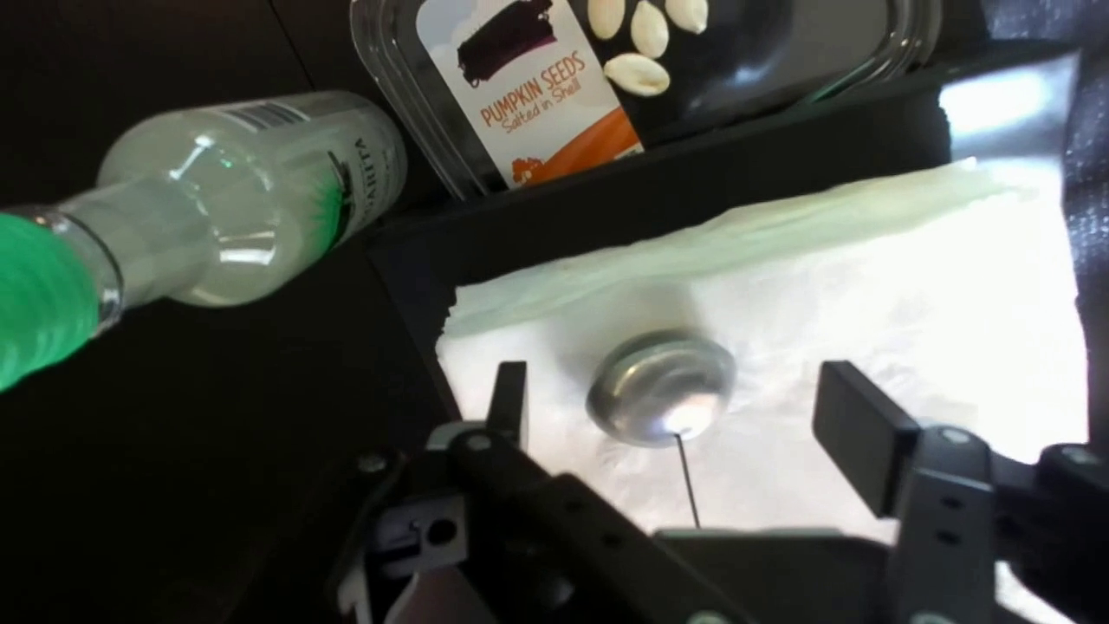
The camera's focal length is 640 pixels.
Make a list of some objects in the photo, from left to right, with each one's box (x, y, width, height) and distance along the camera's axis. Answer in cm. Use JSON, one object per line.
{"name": "clear plastic container", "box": [351, 0, 590, 198], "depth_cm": 21.7}
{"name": "black tray", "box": [368, 41, 711, 378], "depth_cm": 19.0}
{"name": "white paper towel", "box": [438, 162, 648, 379], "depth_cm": 16.4}

